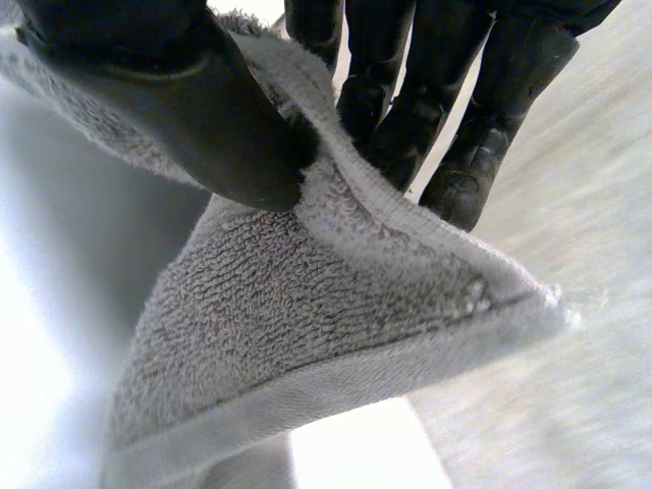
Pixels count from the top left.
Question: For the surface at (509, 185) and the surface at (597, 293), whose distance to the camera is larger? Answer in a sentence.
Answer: My answer is the surface at (509, 185).

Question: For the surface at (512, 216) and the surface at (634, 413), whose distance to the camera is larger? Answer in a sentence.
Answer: My answer is the surface at (512, 216).

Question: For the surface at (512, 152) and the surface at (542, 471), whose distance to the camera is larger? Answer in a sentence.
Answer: My answer is the surface at (512, 152).

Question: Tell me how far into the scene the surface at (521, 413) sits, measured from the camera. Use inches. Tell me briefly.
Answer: 19.7 inches.

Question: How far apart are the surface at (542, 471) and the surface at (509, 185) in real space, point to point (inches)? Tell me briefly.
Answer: roughly 14.3 inches

